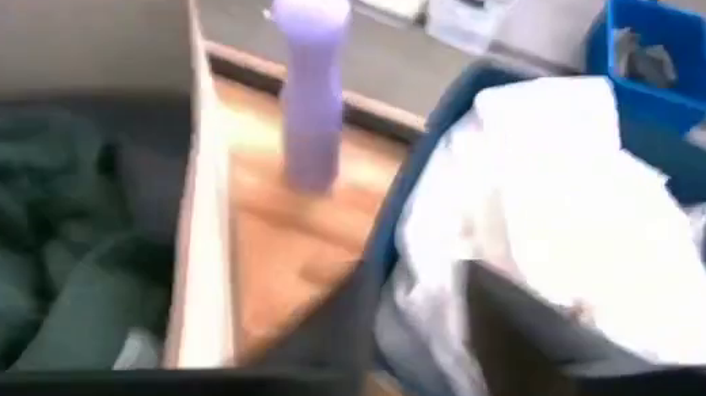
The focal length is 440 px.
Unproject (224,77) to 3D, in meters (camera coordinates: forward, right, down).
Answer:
(0.534, -0.151, -0.142)

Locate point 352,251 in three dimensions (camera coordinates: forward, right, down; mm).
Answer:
(442, 0, 54)

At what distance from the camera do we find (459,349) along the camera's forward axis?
0.28 metres

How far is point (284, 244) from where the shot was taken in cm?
43.5

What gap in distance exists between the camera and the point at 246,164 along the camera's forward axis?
0.48 meters

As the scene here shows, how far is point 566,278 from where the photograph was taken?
277mm

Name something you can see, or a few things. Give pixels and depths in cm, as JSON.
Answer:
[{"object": "white clothes", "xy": [558, 209], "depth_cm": 29.3}]

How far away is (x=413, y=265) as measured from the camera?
31.3cm

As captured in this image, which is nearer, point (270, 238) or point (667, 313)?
point (667, 313)

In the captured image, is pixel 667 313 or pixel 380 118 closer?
pixel 667 313

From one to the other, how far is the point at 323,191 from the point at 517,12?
43.5cm

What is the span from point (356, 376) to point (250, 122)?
1.540ft

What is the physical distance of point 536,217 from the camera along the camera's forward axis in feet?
0.96

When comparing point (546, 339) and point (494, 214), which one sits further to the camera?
point (494, 214)

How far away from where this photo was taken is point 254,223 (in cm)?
44.4

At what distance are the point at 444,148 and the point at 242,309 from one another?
229 millimetres

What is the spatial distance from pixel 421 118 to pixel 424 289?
0.27 meters

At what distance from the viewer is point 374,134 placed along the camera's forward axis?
511 millimetres
